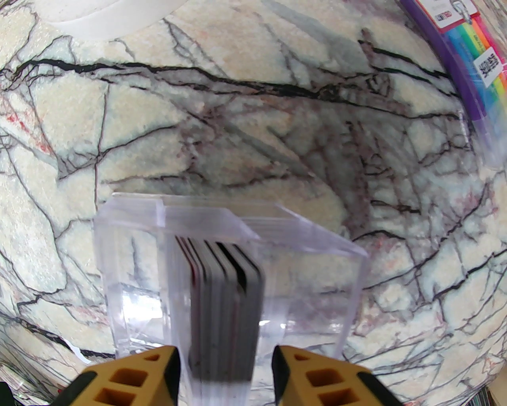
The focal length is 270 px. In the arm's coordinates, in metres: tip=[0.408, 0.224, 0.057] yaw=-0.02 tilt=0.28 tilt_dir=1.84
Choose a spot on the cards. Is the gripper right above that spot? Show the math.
Cards: pixel (226, 301)
Going straight down, the gripper lands at: (235, 337)
Error right in the picture ≈ -0.001 m
Error up in the picture ≈ 0.025 m
Picture right, in the arm's axes = (cos(yaw), sin(yaw)) = (cos(-0.02), sin(-0.02)) = (1.000, -0.020)
Picture up, in the arm's axes = (-sin(yaw), cos(yaw)) = (0.020, 1.000)
Move = error right × picture right + error up × picture up = -0.001 × (1.000, -0.020) + 0.025 × (0.020, 1.000) = (-0.001, 0.025) m
New position = tip + move = (0.408, 0.224) + (-0.001, 0.025) = (0.407, 0.249) m
Distance to move = √((-0.001)² + 0.025²) = 0.025 m
Lined up (within 0.02 m)? 0.025 ≥ 0.02, so no
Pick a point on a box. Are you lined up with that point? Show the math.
Box: pixel (130, 277)
Going straight down, the gripper lands at: (235, 337)
Error right in the picture ≈ -0.067 m
Error up in the picture ≈ -0.007 m (measured parallel to the ground, though from here the point appears above the landing spot)
Picture right, in the arm's axes = (cos(yaw), sin(yaw)) = (cos(-0.02), sin(-0.02)) = (1.000, -0.020)
Picture up, in the arm's axes = (-sin(yaw), cos(yaw)) = (0.020, 1.000)
Move = error right × picture right + error up × picture up = -0.067 × (1.000, -0.020) + (-0.007) × (0.020, 1.000) = (-0.067, -0.006) m
New position = tip + move = (0.408, 0.224) + (-0.067, -0.006) = (0.341, 0.218) m
Distance to move = √((-0.067)² + (-0.006)²) = 0.067 m
Lined up (within 0.02 m)? 0.067 ≥ 0.02, so no
